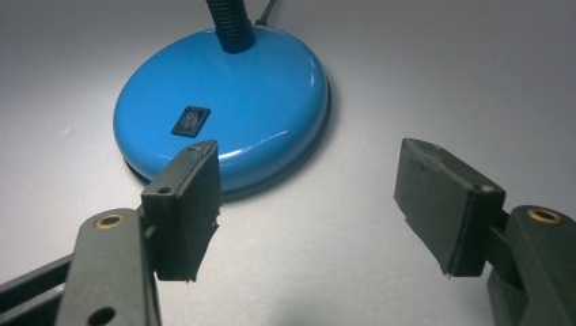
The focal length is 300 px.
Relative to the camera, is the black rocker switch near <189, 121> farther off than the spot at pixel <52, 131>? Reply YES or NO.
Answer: NO
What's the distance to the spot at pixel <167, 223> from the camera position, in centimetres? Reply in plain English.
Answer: From the viewpoint of this photo, the spot at pixel <167, 223> is 7.0 centimetres away.
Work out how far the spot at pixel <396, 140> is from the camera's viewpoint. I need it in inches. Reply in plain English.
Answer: The depth of the spot at pixel <396, 140> is 7.0 inches.
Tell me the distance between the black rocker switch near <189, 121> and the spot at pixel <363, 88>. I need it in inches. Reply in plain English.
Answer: The straight-line distance between the black rocker switch near <189, 121> and the spot at pixel <363, 88> is 4.7 inches.
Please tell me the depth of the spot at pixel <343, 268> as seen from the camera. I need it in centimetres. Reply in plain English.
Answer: The camera is separated from the spot at pixel <343, 268> by 14.0 centimetres.
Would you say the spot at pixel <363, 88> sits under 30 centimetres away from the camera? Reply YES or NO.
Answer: YES
